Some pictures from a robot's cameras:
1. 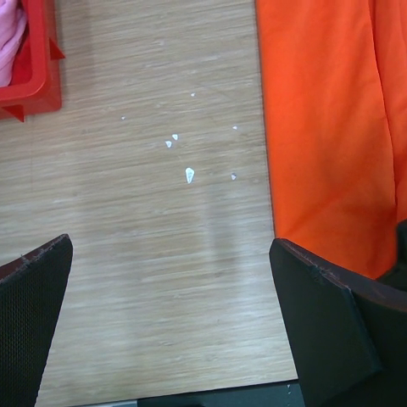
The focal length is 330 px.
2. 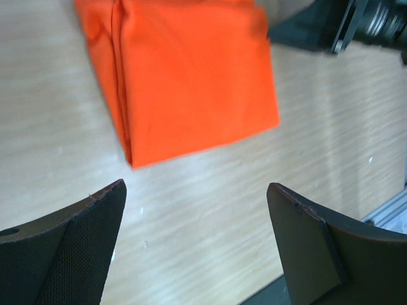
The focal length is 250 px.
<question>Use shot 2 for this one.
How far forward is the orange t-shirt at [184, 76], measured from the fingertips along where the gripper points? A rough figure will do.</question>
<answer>19 cm</answer>
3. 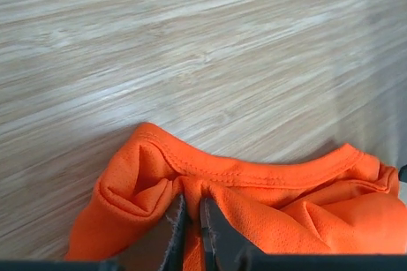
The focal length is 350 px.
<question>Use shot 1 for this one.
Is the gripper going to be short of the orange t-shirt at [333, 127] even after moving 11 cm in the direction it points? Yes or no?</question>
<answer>yes</answer>
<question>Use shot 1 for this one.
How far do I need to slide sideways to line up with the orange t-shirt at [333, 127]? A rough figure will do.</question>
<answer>right 16 cm</answer>
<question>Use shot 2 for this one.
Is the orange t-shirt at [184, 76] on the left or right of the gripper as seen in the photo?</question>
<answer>left</answer>
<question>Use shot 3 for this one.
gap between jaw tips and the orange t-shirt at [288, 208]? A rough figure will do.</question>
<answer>6 cm</answer>
